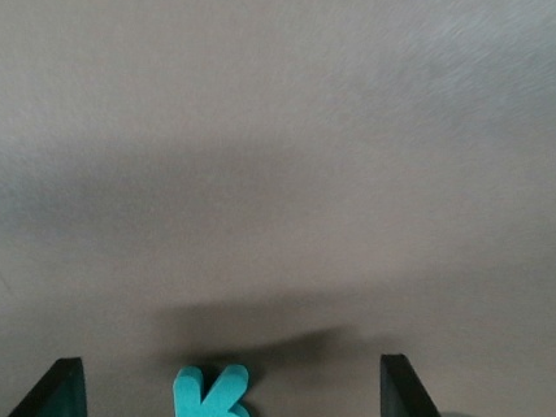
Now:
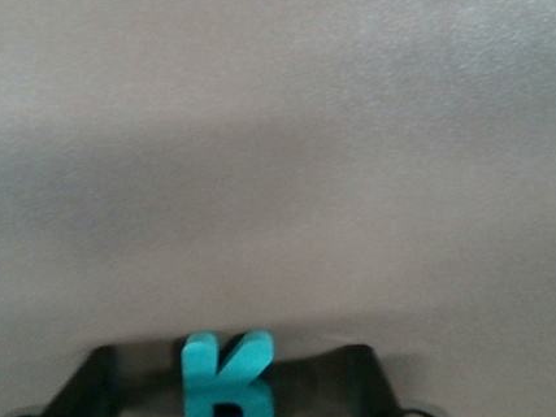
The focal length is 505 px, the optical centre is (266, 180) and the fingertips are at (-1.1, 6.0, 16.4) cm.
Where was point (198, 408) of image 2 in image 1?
out of view
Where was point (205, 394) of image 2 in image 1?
out of view
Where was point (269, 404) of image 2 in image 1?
out of view
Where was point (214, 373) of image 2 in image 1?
[199, 401]
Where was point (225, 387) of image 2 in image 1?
[209, 412]
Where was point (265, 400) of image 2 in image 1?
out of view
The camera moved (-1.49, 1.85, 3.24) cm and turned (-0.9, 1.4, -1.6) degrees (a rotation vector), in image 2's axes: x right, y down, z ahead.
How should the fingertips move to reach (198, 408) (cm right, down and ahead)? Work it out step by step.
Same point in image 1: out of view, so can't triangulate
Estimated depth ≈ 14.5 cm
Right of the camera = (x - centre x) * depth / focal length = (198 - 266) * 14.5 / 505 = -2.0 cm
Down from the camera = (y - centre y) * depth / focal length = (408 - 180) * 14.5 / 505 = 6.5 cm
Offset = (right, down, depth) - fingertips = (-2.0, 6.5, 14.5) - (-1.1, 6.0, 16.4) = (-0.9, 0.5, -1.9) cm
Would the fingertips close on that exact spot? yes
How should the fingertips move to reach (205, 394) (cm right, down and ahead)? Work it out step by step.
Same point in image 1: out of view, so can't triangulate
Estimated depth ≈ 14.4 cm
Right of the camera = (x - centre x) * depth / focal length = (205 - 266) * 14.4 / 505 = -1.7 cm
Down from the camera = (y - centre y) * depth / focal length = (394 - 180) * 14.4 / 505 = 6.1 cm
Offset = (right, down, depth) - fingertips = (-1.7, 6.1, 14.4) - (-1.1, 6.0, 16.4) = (-0.6, 0.1, -2.0) cm
Would the fingertips close on that exact spot? yes
